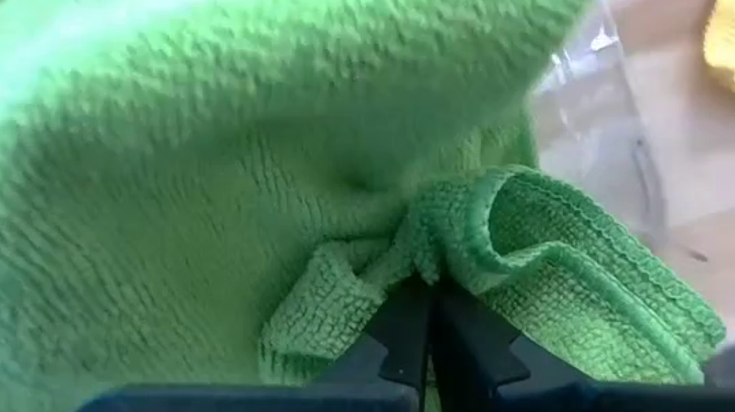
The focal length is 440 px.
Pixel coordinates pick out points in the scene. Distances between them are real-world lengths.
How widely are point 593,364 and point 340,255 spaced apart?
0.202 feet

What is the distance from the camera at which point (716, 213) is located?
5.79 inches

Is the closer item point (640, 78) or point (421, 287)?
point (421, 287)

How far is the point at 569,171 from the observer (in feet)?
0.491

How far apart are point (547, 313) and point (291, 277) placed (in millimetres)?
59

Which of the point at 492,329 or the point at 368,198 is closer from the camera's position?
the point at 492,329

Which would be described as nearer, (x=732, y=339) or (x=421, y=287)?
(x=421, y=287)

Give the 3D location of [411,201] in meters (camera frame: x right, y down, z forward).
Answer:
(0.010, -0.001, 0.101)

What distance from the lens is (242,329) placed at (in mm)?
101

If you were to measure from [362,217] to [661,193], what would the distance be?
11.4cm

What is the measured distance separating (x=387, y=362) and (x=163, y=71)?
5.9 cm

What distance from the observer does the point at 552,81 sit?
14.6 centimetres

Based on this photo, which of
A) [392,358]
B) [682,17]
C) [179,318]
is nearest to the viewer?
[392,358]

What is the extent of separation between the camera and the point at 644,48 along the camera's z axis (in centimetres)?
14.2

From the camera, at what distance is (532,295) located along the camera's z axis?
0.100 metres

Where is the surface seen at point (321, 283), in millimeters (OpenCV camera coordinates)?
(-10, 17, 97)

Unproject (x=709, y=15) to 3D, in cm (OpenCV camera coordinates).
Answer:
(11.1, -6.2, 13.9)

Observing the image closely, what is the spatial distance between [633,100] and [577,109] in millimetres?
19

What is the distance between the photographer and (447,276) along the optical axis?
98 mm

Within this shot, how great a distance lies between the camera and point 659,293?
0.322 ft

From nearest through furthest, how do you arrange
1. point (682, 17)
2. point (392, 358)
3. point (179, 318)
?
1. point (392, 358)
2. point (179, 318)
3. point (682, 17)

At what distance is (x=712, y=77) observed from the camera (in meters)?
0.141

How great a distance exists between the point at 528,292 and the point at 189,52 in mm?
85
